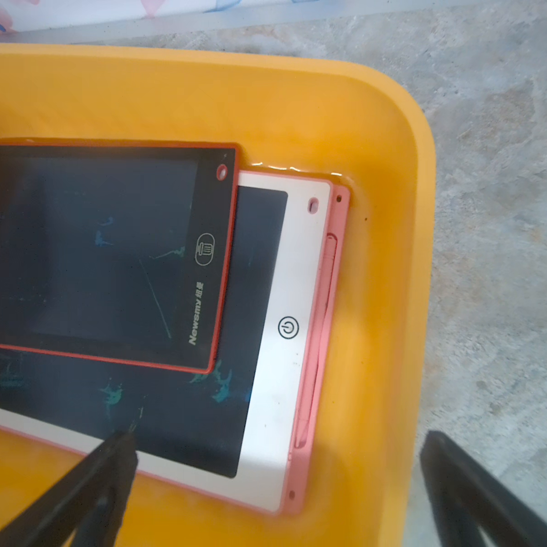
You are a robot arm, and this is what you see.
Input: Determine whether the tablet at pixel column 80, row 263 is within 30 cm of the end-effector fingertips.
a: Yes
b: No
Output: a
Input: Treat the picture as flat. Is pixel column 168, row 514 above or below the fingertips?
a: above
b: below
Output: b
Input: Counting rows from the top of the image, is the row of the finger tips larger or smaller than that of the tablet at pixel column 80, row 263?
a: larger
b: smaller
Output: a
